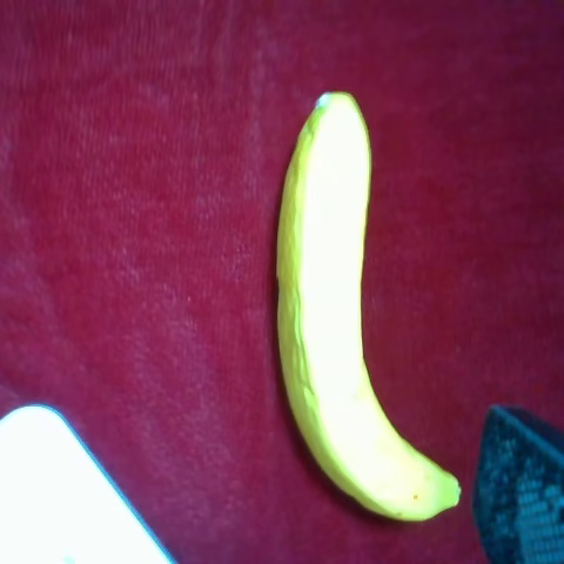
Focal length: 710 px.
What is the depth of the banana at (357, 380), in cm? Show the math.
True size ≈ 16.4 cm
Endpoints: (296, 143), (393, 519)
Size in the image = √((393 − 296)² + (519 − 143)²) = 388 px
Distance = focal length × true size ÷ size in the image = 710 × 16.4 ÷ 388 = 30.0 cm
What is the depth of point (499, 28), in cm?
33.0
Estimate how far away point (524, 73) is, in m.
0.331
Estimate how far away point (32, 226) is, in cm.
31.0
